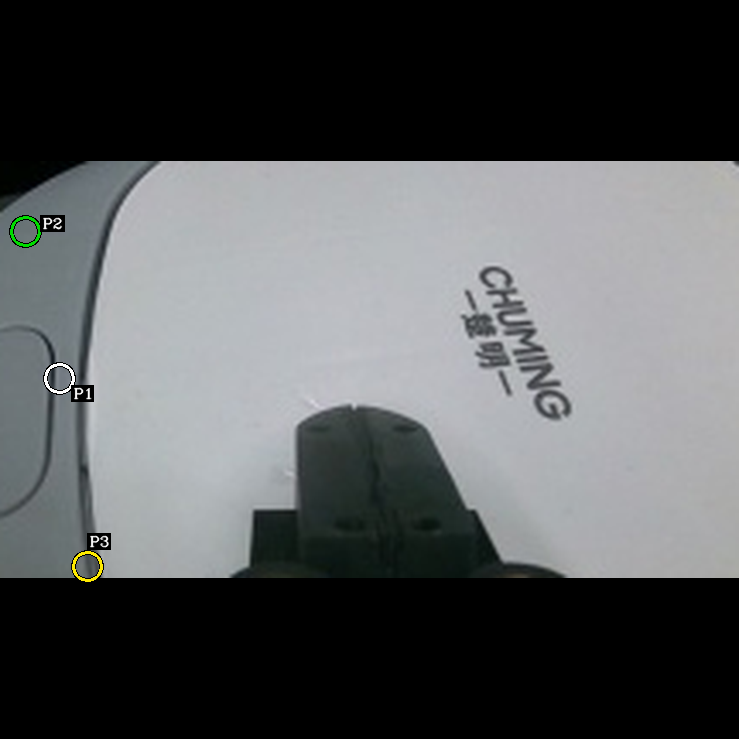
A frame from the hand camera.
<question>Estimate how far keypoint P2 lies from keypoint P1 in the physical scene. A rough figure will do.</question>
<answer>approximately 5 centimeters</answer>
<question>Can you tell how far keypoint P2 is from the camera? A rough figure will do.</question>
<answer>approximately 16 centimeters</answer>
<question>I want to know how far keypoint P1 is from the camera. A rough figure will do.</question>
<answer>approximately 13 centimeters</answer>
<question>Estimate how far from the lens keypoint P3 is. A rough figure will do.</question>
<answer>approximately 10 centimeters</answer>
